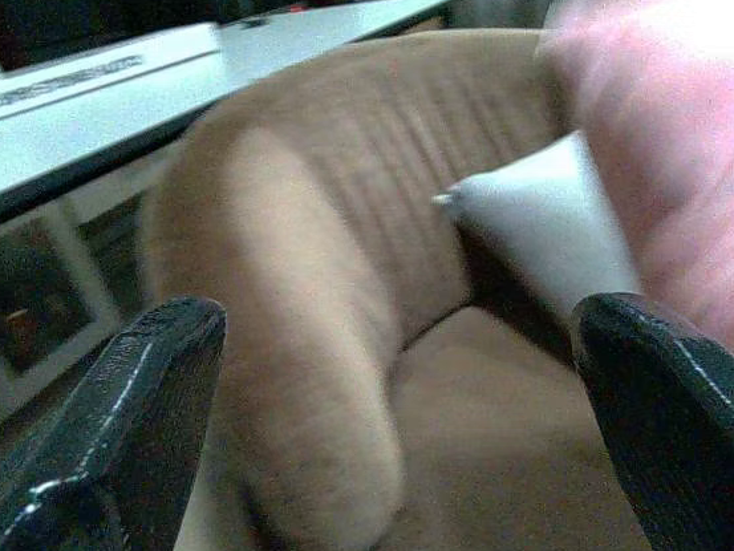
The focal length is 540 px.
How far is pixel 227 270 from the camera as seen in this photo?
463 mm

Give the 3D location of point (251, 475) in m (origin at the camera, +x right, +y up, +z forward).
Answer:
(-0.088, -0.152, 0.411)

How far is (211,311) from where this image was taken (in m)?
0.092

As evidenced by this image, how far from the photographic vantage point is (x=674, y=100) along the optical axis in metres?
0.247

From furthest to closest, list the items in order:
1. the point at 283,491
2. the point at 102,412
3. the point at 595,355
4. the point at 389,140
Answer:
the point at 389,140, the point at 283,491, the point at 595,355, the point at 102,412

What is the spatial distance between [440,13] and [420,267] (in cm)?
86.8

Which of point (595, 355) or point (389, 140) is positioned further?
point (389, 140)

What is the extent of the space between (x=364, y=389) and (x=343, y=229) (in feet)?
0.745

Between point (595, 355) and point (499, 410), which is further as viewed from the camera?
point (499, 410)

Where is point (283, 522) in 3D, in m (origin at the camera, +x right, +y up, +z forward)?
(-0.065, -0.192, 0.423)

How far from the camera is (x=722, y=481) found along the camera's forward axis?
2.52 inches

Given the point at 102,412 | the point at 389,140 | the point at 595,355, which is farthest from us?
the point at 389,140

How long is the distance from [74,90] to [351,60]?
521 millimetres

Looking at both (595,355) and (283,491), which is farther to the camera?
(283,491)

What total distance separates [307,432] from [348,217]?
30.6cm

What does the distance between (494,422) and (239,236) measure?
0.332m

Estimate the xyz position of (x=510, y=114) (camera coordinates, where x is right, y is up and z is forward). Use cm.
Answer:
(20.6, 23.2, 78.9)

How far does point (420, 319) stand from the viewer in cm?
74.4

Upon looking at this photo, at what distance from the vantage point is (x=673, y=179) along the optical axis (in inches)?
9.45

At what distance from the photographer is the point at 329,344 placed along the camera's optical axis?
46.9 centimetres

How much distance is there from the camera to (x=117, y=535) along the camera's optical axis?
0.062 metres

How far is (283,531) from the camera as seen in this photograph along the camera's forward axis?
1.408 feet

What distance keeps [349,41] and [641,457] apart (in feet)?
3.130
